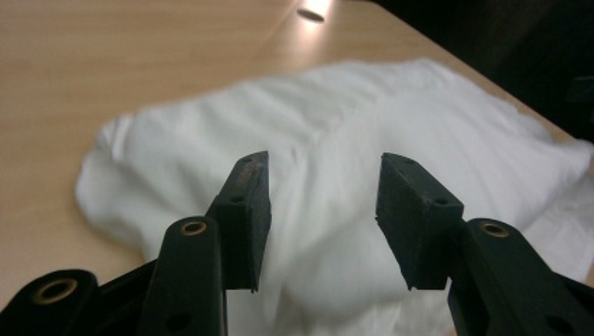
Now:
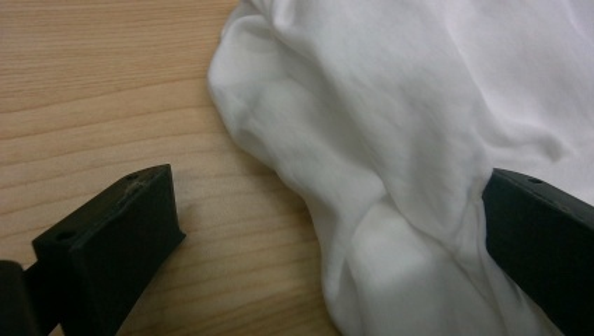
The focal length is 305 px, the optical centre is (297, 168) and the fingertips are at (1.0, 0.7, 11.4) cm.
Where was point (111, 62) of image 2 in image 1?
out of view
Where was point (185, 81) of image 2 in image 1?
[55, 199]
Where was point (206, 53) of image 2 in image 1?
[70, 179]
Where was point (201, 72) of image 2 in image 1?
[66, 192]
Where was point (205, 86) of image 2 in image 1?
[72, 198]
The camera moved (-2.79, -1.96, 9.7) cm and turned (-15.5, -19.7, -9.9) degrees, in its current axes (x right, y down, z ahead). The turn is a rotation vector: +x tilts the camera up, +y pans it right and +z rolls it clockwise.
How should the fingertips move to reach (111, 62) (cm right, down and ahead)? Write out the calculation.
Match in image 1: out of view, so can't triangulate
Depth by eye ≈ 12.1 cm
Right of the camera = (x − centre x) × depth ÷ focal length = (111 − 297) × 12.1 ÷ 305 = -7.4 cm
Down from the camera = (y − centre y) × depth ÷ focal length = (62 − 168) × 12.1 ÷ 305 = -4.2 cm
Offset = (right, down, depth) − fingertips = (-7.4, -4.2, 12.1) − (1.0, 0.7, 11.4) = (-8.4, -4.9, 0.7) cm
Between the fingers? no
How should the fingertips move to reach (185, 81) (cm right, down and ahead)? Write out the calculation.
Match in image 1: (55, 199)
Lens distortion: small, but the shift is too small to rely on once the turn is undone
Depth by eye ≈ 12.0 cm
Right of the camera = (x − centre x) × depth ÷ focal length = (185 − 297) × 12.0 ÷ 305 = -4.4 cm
Down from the camera = (y − centre y) × depth ÷ focal length = (81 − 168) × 12.0 ÷ 305 = -3.4 cm
Offset = (right, down, depth) − fingertips = (-4.4, -3.4, 12.0) − (1.0, 0.7, 11.4) = (-5.4, -4.1, 0.6) cm
Between the fingers? no
